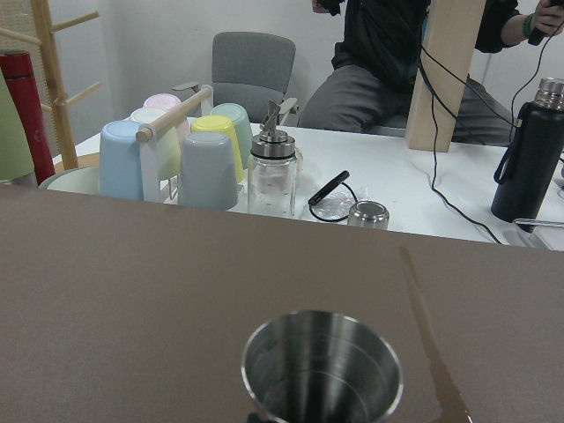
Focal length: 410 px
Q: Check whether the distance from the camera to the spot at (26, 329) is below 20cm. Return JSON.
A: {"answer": false}
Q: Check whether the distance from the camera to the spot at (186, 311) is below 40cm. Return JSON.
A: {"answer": true}
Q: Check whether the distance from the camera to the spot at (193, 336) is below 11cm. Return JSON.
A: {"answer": false}
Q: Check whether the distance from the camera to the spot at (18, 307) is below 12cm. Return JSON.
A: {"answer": false}
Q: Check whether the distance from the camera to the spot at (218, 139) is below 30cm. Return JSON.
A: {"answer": false}
